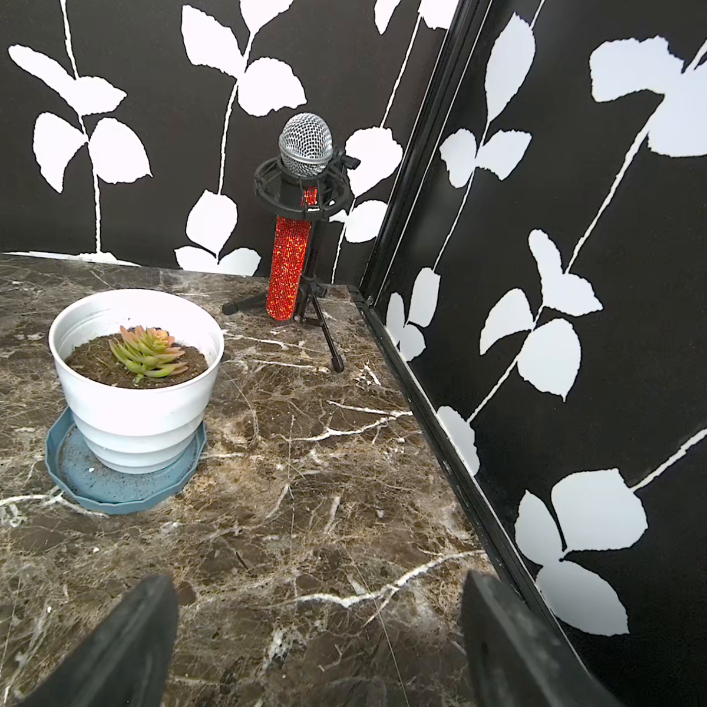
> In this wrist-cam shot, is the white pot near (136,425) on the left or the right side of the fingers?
left
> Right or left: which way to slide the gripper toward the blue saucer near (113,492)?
left
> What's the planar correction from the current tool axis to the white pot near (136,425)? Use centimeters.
left by 13.7 and down by 8.7
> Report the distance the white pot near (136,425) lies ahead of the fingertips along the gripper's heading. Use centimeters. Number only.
18.8
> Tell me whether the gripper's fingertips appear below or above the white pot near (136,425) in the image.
below
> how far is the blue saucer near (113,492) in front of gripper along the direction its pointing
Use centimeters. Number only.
20.0
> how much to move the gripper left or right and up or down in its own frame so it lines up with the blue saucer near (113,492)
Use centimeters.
left by 17.8 and down by 16.1
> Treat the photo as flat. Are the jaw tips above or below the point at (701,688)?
above
